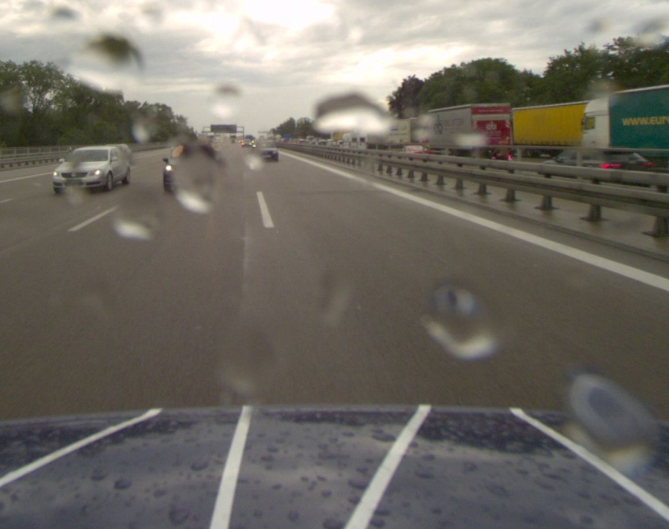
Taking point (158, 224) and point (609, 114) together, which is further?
point (609, 114)

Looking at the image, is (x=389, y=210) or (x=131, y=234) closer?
(x=131, y=234)

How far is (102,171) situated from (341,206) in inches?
321

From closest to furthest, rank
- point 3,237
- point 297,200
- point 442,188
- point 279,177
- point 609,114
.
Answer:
point 3,237 → point 297,200 → point 442,188 → point 279,177 → point 609,114

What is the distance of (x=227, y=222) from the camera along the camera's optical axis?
33.8 feet

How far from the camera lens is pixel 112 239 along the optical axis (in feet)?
28.5

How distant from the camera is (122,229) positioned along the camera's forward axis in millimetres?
9637

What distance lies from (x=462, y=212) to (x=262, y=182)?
385 inches

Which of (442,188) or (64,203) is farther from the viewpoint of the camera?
(442,188)

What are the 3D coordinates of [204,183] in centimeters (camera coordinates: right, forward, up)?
(-398, 1527, 238)

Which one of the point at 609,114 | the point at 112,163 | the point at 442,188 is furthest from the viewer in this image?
the point at 609,114

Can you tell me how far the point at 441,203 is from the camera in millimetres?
12973

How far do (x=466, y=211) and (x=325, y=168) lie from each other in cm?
1503

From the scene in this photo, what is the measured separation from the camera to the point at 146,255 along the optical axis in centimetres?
753

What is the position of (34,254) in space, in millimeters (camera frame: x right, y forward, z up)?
(-4583, 7504, 104)

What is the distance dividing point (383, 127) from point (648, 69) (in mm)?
42826

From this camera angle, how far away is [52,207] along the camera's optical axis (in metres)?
12.8

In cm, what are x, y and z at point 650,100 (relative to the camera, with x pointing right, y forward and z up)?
(1440, 2595, 782)

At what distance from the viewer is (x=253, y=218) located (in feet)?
35.8

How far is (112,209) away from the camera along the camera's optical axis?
40.6 ft

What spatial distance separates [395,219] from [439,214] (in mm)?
1125

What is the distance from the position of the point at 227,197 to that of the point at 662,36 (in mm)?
77330

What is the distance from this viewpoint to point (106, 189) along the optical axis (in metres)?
15.6
